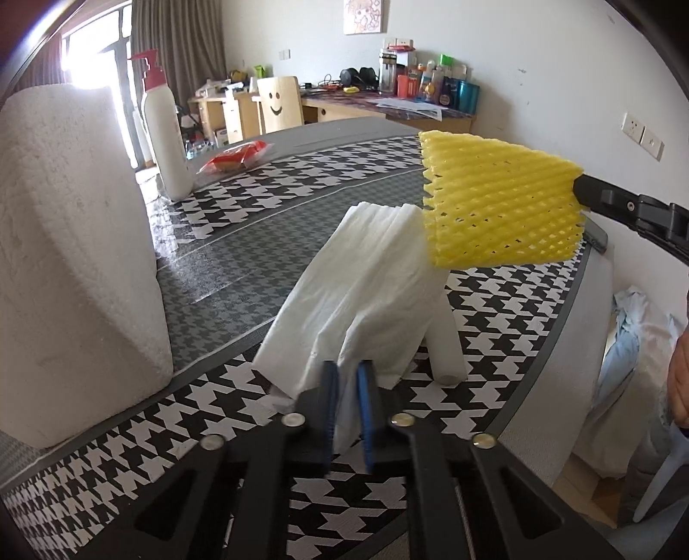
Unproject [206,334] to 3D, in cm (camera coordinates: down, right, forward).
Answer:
(2.1, -8.4, 14.4)

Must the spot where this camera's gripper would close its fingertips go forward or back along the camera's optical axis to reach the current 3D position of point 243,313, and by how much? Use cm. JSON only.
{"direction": "forward", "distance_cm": 2.4}

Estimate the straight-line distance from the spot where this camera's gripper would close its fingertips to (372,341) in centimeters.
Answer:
2.4

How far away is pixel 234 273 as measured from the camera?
0.177m

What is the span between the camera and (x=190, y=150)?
6.050 feet

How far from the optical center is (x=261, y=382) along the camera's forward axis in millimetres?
128

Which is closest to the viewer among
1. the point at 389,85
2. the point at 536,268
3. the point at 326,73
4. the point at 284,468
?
the point at 284,468

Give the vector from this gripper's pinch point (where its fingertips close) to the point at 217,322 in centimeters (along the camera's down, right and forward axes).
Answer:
(-2.1, -7.9, 1.9)

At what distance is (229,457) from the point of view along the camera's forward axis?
60mm

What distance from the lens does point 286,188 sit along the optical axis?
0.257 metres

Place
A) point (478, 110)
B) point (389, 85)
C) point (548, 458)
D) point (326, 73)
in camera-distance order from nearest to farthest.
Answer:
point (548, 458) → point (478, 110) → point (389, 85) → point (326, 73)

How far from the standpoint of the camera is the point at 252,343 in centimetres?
14.2

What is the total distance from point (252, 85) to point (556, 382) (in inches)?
78.58

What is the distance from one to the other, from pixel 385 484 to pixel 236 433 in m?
0.074

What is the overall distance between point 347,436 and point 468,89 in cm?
119.5

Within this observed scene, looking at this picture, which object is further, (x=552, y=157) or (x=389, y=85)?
(x=389, y=85)

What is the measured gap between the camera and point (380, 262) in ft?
0.389

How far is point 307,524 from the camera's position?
8.3cm

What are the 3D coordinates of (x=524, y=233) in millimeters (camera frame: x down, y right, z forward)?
(-33, 86, 105)

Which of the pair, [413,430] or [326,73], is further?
[326,73]

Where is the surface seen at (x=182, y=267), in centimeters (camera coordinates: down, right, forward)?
(-2.6, -12.9, 18.0)

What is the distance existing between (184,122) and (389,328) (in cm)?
318.8

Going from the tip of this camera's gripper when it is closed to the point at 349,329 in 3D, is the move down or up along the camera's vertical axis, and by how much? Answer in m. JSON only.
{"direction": "up", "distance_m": 0.022}

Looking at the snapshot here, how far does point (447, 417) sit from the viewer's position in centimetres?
11.7

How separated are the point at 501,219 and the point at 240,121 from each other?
70.31 inches

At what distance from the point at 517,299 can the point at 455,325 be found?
0.230 feet
